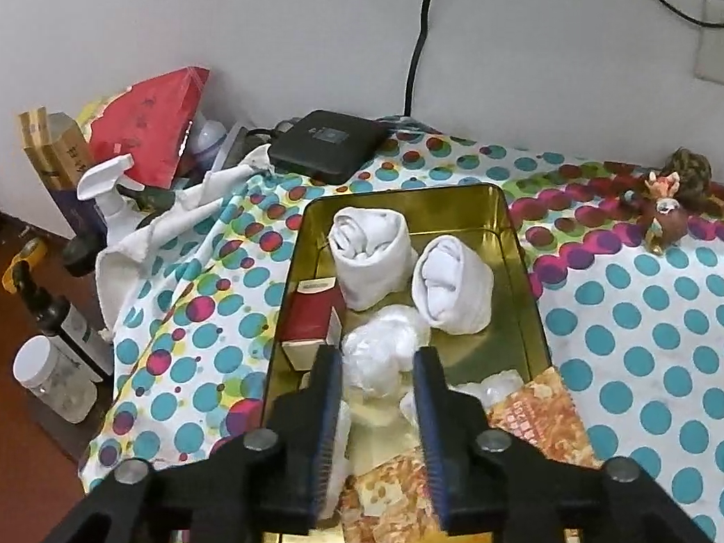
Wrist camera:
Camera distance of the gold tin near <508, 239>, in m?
roughly 0.293 meters
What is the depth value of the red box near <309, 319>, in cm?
roughly 26.6 centimeters
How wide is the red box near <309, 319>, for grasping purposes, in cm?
roughly 3.8 centimeters
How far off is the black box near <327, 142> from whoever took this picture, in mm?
roughly 457 millimeters
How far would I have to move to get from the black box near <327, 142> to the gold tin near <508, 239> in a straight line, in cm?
roughly 24.5 centimeters
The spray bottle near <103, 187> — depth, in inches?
roughly 16.1 inches
